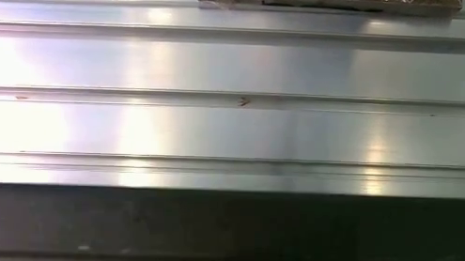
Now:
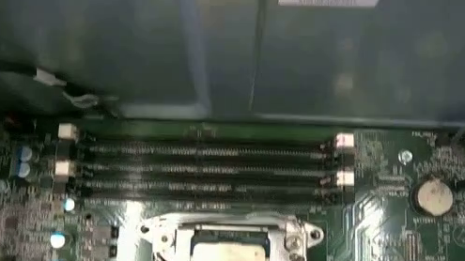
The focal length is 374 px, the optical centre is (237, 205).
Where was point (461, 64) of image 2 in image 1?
out of view
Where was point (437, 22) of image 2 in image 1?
out of view
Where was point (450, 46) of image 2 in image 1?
out of view
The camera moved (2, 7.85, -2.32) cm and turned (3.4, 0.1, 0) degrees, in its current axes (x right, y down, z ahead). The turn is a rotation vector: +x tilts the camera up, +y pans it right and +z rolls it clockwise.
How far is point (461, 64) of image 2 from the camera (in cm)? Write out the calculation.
Match in image 1: out of view, so can't triangulate
Estimated depth ≈ 14.6 cm
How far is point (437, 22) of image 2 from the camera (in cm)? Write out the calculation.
Match in image 1: out of view, so can't triangulate
Estimated depth ≈ 12.0 cm
